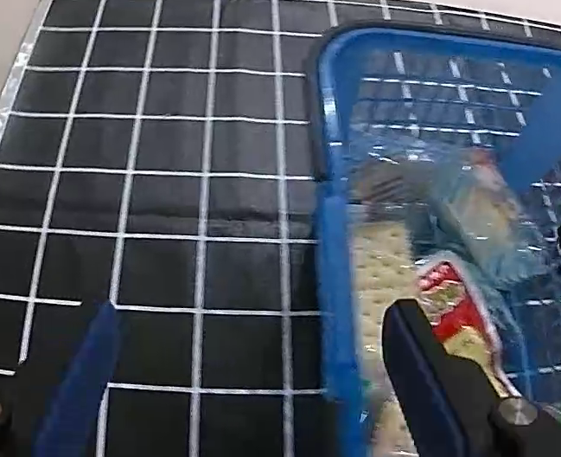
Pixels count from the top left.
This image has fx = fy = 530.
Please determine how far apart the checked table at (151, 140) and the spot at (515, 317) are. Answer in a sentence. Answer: The direct distance between the checked table at (151, 140) and the spot at (515, 317) works out to 0.272 m.
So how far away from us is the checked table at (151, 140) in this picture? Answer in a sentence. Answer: The checked table at (151, 140) is at a depth of 0.354 m.
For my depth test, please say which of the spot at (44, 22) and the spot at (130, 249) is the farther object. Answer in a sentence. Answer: Between the spot at (44, 22) and the spot at (130, 249), the more distant from the lens is the spot at (44, 22).
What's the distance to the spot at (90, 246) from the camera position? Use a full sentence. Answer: The camera's distance to the spot at (90, 246) comes out to 0.314 m.
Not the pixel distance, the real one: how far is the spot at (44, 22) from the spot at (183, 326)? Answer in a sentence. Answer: The spot at (44, 22) and the spot at (183, 326) sit about 0.290 m from each other.
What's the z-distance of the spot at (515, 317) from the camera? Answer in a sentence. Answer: The image puts the spot at (515, 317) at a depth of 0.320 m.
